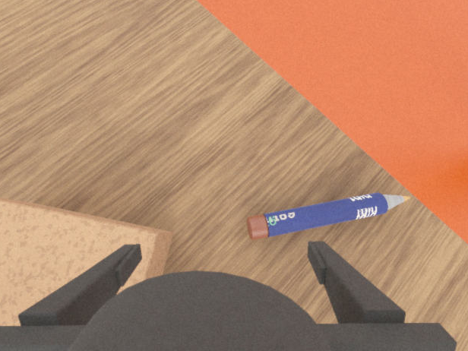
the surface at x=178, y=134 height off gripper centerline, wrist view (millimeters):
up: 41
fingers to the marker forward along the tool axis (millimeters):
61
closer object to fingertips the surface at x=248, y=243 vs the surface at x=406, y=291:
surface at x=248, y=243
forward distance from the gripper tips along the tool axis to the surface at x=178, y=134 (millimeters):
98
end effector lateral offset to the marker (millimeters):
right: 63
